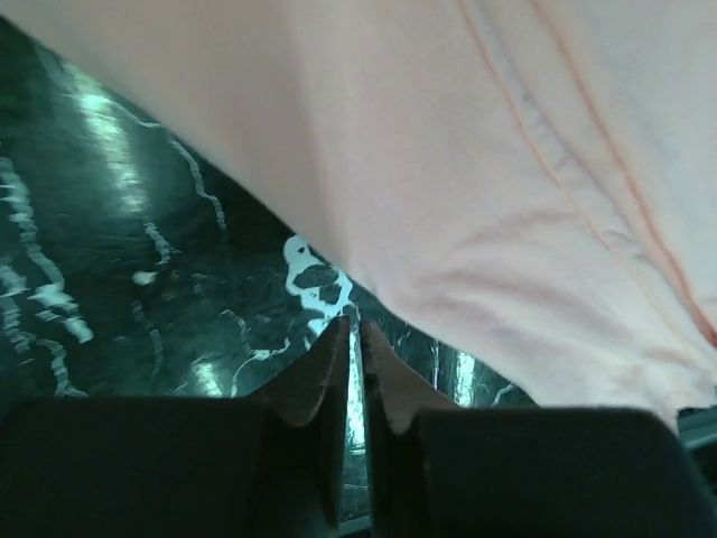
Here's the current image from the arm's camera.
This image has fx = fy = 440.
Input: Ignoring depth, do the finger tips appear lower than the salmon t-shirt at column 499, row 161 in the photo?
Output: yes
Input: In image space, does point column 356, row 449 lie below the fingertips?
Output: yes
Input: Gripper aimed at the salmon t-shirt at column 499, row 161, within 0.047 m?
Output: no
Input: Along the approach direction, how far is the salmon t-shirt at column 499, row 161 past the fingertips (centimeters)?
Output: 5.7
